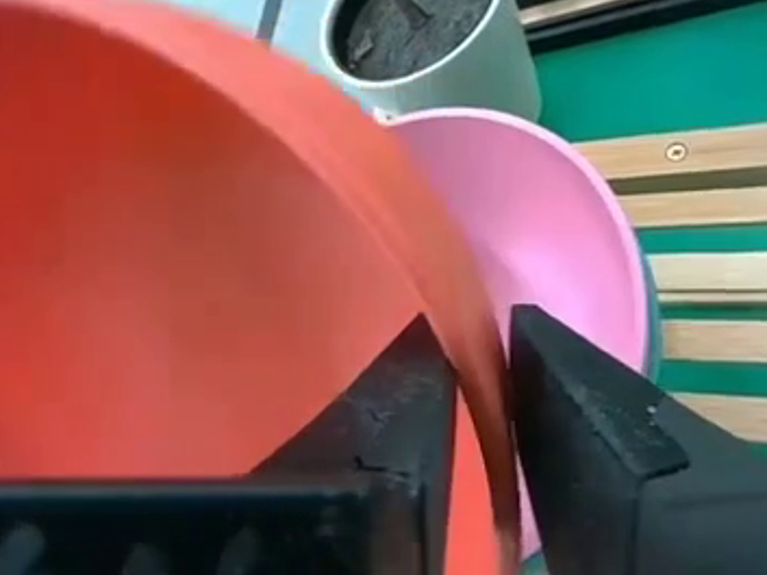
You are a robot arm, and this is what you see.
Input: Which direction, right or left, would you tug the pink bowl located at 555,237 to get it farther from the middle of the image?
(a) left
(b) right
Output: (b) right
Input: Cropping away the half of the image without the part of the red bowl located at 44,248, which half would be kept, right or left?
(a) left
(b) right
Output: (a) left
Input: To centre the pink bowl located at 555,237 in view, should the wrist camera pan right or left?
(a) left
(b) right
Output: (b) right
